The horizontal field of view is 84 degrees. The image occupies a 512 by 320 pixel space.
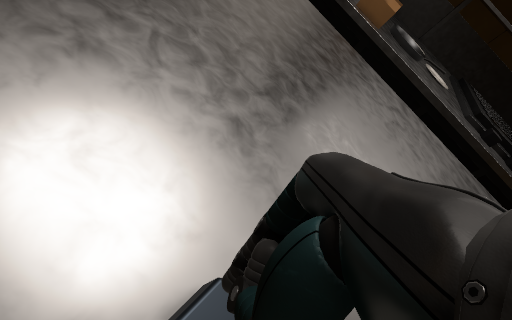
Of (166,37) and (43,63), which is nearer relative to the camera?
(43,63)

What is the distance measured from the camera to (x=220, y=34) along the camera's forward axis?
2.130 ft

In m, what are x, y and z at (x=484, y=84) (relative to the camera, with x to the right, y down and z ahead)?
(2.528, -0.835, 3.139)

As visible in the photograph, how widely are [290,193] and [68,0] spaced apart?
19.32 inches

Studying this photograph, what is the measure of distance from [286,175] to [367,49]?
1.83m

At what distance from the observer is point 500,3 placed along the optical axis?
330.3 centimetres

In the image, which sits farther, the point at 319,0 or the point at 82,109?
the point at 319,0

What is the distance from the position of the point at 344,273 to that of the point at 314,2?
2259 millimetres

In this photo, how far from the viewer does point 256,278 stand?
0.435 feet

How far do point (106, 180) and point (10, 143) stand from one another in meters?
0.09

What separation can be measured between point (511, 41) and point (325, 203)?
15.562 feet

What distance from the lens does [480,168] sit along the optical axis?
6.788 feet

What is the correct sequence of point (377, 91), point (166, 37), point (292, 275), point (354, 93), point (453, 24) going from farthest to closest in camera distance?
1. point (453, 24)
2. point (377, 91)
3. point (354, 93)
4. point (166, 37)
5. point (292, 275)

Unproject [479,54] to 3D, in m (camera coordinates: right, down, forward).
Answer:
(2.387, -1.127, 3.030)

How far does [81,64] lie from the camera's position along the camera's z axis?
384mm

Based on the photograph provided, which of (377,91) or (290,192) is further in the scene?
(377,91)

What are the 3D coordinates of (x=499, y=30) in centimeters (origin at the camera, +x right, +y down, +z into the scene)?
(293.6, -156.1, 342.0)

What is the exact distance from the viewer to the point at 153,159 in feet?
1.22

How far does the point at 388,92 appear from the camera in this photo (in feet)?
4.11

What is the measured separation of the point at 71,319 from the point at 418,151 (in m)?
1.13

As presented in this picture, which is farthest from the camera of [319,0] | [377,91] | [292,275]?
[319,0]

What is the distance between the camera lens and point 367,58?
2023 mm

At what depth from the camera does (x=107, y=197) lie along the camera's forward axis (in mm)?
311
